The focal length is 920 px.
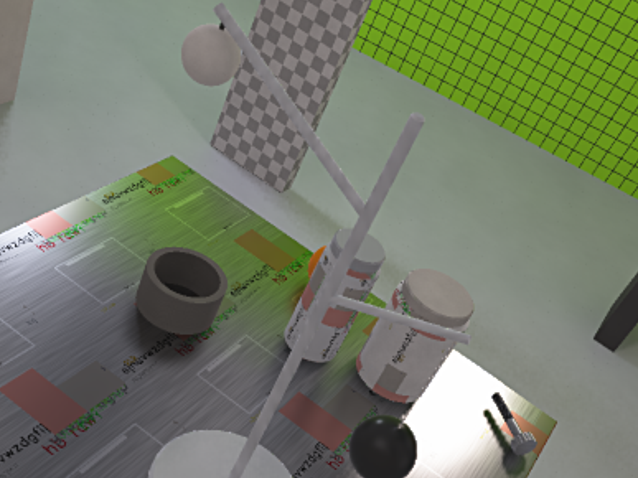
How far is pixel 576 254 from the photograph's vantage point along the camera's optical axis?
9.405 feet

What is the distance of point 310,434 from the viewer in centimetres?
95.3

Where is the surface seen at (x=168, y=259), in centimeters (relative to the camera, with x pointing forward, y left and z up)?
(103.5, 16.9, -2.3)

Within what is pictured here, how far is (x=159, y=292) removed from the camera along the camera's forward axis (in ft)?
3.196

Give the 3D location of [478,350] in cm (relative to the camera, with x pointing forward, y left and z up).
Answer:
(226.9, -39.6, -27.6)

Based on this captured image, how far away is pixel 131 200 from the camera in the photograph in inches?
45.68

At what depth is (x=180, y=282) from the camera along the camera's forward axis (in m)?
1.063

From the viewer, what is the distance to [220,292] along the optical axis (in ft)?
3.295

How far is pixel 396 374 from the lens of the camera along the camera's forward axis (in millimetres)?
1016

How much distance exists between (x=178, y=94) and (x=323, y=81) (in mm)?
577

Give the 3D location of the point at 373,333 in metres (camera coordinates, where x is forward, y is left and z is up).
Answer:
(1.037, -0.062, -0.107)

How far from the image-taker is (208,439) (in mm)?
876

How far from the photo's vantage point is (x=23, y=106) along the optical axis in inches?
92.83

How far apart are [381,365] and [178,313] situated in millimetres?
232
